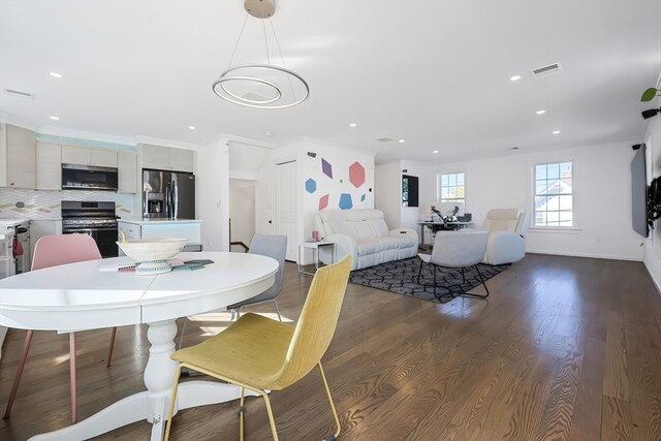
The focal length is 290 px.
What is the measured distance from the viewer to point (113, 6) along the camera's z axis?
1.99 m

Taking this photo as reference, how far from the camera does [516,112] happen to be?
4.16 m

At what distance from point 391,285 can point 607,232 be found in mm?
5367

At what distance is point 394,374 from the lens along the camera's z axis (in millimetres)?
1841

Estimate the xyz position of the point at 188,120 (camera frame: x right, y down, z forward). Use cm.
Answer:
(-219, -154, 441)

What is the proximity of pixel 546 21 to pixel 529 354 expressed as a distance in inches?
97.7

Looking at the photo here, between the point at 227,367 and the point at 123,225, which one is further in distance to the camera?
the point at 123,225

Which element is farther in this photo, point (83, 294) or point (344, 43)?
point (344, 43)

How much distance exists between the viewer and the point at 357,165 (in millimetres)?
6797

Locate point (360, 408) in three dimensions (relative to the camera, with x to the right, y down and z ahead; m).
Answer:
(0.16, 1.00, 1.52)

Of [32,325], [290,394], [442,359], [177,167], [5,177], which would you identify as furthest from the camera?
[177,167]

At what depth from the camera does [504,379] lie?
1.78 m

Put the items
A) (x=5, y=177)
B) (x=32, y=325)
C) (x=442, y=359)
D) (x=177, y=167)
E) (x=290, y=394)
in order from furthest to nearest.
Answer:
(x=177, y=167)
(x=5, y=177)
(x=442, y=359)
(x=290, y=394)
(x=32, y=325)

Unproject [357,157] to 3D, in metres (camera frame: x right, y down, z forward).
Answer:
(0.65, -1.49, 6.79)

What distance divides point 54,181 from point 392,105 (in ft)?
18.6

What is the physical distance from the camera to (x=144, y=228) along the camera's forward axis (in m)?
3.76

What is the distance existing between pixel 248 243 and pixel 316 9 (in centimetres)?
621

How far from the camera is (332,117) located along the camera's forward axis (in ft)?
14.2

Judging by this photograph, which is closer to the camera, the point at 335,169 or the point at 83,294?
the point at 83,294

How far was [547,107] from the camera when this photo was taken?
13.1 feet

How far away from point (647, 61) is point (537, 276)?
2.97 meters

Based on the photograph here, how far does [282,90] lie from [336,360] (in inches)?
113

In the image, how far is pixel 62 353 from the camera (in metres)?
2.10
